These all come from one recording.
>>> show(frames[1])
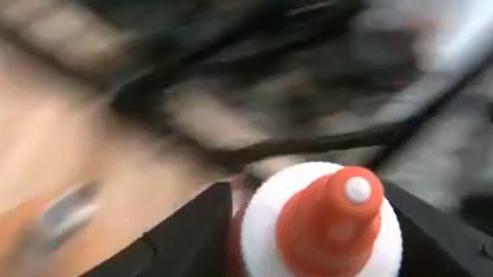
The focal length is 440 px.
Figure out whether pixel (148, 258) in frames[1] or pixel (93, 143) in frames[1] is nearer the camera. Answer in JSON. {"estimate": "pixel (148, 258) in frames[1]"}
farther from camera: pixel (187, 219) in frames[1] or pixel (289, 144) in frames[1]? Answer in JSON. {"estimate": "pixel (289, 144) in frames[1]"}
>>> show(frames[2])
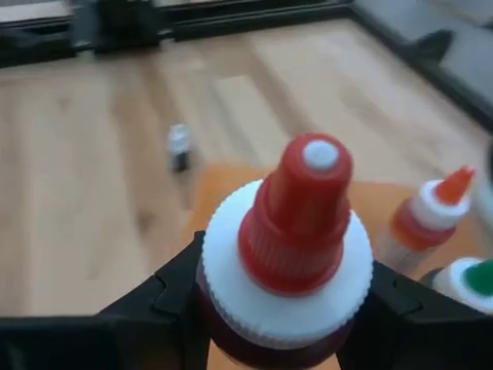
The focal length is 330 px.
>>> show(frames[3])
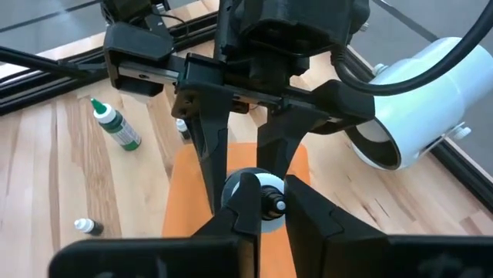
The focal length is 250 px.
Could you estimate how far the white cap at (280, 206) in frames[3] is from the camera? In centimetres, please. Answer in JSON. {"estimate_cm": 9.5}
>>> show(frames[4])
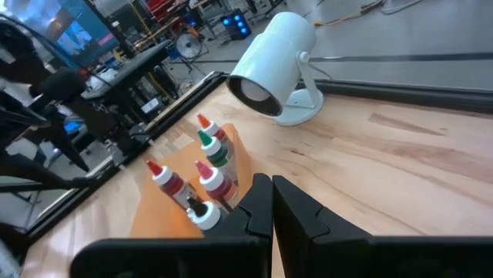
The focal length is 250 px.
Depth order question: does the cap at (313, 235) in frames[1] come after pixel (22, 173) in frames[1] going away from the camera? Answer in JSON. {"estimate": false}
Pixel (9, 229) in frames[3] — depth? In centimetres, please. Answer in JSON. {"estimate_cm": 39.4}
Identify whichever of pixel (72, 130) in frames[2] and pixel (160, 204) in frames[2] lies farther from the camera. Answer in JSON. {"estimate": "pixel (72, 130) in frames[2]"}
